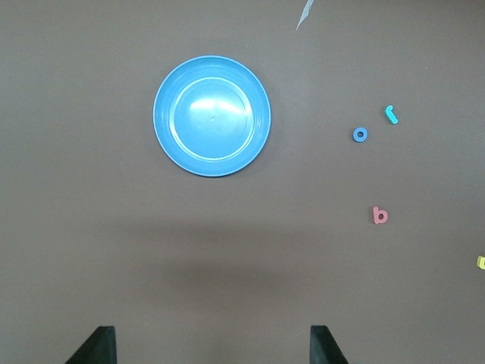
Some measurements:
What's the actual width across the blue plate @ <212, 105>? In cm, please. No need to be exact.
20
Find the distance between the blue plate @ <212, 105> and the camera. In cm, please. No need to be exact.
57
